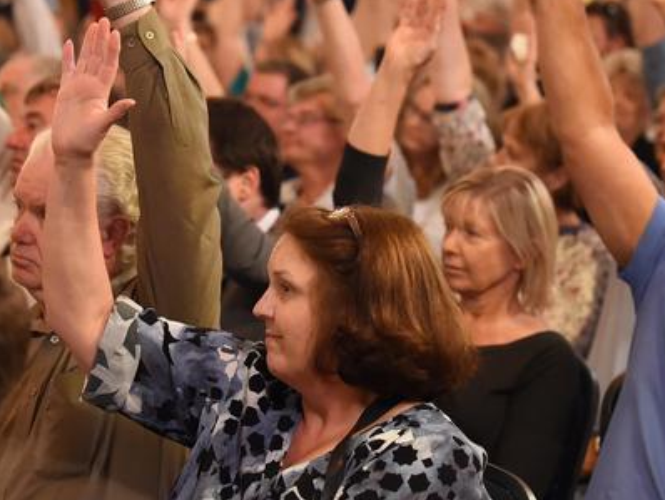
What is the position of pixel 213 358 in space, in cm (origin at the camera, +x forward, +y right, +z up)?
(223, -16, -14)

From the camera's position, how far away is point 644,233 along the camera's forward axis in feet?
9.04

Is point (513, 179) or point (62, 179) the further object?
point (513, 179)

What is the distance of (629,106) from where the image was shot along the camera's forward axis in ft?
15.4

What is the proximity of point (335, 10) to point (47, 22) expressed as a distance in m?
2.56

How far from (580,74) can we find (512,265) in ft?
1.69

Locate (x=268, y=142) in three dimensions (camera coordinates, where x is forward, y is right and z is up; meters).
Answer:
(3.62, -0.14, 0.23)

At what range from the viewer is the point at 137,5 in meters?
2.37

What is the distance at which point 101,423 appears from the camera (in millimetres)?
2398

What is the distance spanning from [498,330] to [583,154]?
1.62ft

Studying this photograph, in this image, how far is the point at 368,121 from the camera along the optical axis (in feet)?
10.3

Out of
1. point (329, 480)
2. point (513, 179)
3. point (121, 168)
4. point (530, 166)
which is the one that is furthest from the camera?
point (530, 166)

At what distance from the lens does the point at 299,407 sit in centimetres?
224

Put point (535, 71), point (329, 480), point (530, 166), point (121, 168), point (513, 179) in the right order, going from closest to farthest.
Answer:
point (329, 480), point (121, 168), point (513, 179), point (530, 166), point (535, 71)

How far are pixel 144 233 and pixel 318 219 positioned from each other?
0.95ft

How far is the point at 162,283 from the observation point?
2.36 m

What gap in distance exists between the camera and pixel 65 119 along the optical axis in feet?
6.95

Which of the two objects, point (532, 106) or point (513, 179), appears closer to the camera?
point (513, 179)

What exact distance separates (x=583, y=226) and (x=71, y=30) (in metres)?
5.99

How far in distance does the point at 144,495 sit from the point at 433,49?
1.30 m

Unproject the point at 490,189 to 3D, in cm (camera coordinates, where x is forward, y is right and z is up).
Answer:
(319, 30, 11)

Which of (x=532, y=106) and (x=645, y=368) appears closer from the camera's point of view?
(x=645, y=368)

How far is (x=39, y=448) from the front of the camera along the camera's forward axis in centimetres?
237
